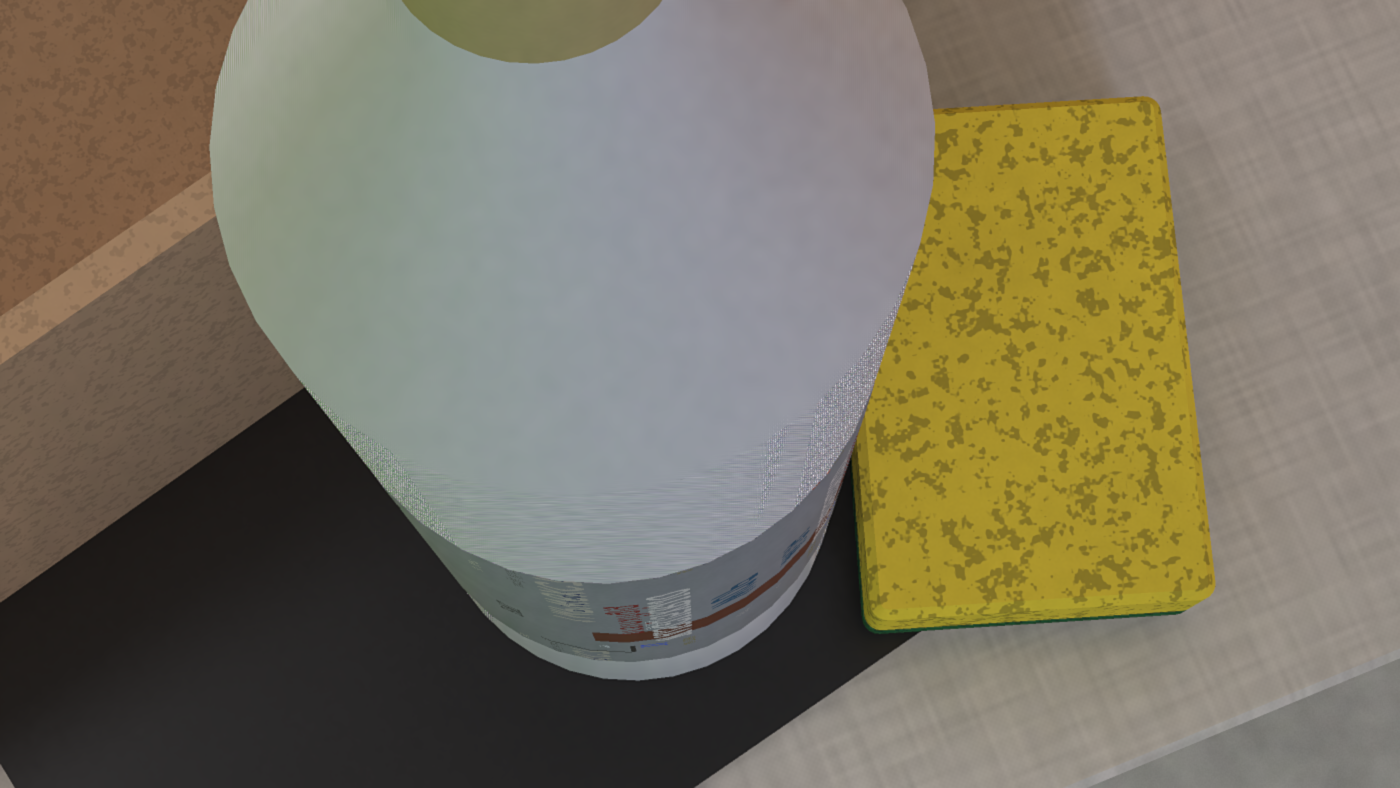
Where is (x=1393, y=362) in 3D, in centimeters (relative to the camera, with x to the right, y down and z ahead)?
(15.7, -0.7, 50.5)

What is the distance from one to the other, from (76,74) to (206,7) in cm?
3.4

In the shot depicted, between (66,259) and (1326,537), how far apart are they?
0.956 feet

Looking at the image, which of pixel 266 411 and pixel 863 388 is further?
pixel 266 411

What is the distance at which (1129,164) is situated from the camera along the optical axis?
19.03 inches

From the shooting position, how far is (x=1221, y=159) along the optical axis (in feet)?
1.691

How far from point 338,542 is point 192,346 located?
2.97 inches

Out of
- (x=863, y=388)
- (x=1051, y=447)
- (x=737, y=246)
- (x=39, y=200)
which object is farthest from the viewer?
(x=39, y=200)

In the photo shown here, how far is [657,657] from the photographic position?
445mm

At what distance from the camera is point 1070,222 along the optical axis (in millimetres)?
480

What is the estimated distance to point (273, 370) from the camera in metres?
0.478

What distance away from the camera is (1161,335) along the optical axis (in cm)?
47.5

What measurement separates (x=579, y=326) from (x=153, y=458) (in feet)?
0.853

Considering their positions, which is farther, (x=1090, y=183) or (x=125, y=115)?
(x=125, y=115)

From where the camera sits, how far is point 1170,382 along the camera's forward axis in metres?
0.473

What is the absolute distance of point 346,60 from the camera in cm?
22.7

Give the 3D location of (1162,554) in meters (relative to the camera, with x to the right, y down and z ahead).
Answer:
(0.097, 0.034, 0.465)
